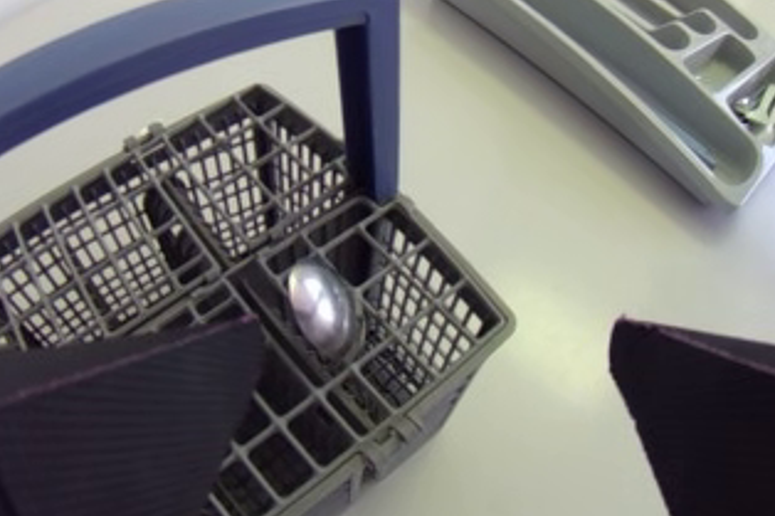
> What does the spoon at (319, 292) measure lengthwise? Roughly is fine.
Around 3 cm
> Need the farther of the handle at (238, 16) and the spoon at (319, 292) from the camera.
The spoon
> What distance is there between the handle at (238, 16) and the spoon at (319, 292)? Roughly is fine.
Around 7 cm
